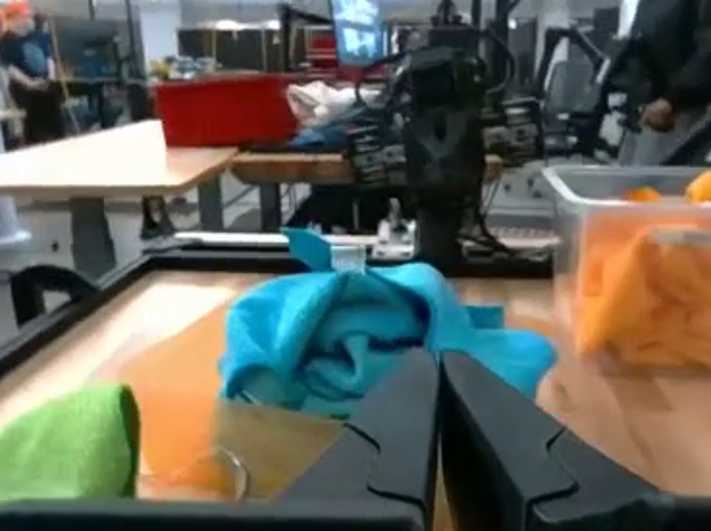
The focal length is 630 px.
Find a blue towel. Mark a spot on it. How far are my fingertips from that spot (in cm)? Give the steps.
Where the fingertips would meet: pixel (443, 381), depth ≈ 11.0 cm
Blue towel: pixel (324, 326), depth ≈ 35.5 cm
Forward = object depth - fingertip depth = 35.5 - 11.0 = 24.5 cm
Right of the fingertips ≈ -4.5 cm
Down from the fingertips ≈ 1.1 cm
Total distance = sqrt(forward^2 + right^2 + down^2) = sqrt(24.5^2 + (-4.5)^2 + 1.1^2) = 24.9 cm
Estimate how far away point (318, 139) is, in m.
1.92
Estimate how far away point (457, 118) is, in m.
0.56
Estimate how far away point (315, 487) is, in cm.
6.1
